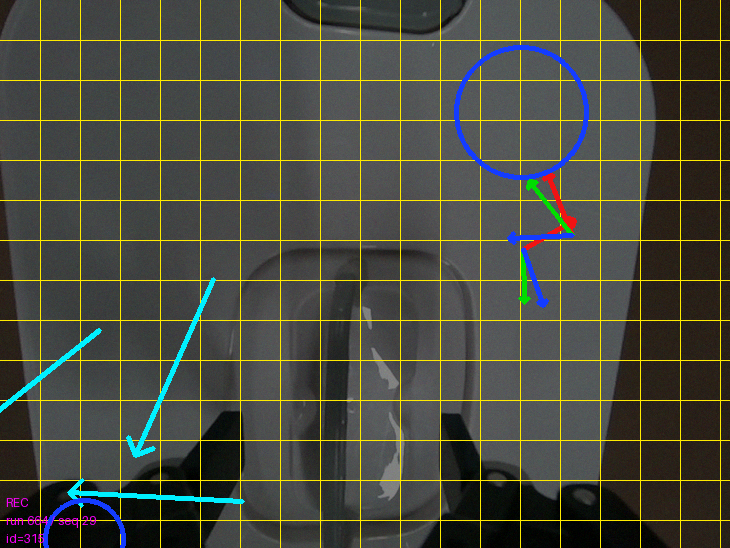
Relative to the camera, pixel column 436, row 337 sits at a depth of 6.6 in.
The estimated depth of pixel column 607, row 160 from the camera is 7.0 in.
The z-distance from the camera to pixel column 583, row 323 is 7.6 in.
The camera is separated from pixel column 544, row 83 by 6.5 in.
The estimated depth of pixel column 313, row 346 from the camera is 6.3 in.
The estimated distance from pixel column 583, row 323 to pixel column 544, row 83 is 4.0 in.
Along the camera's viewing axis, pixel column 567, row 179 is 7.0 in out.
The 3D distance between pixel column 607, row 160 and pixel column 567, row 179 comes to 0.7 in.
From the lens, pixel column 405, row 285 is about 6.3 in away.
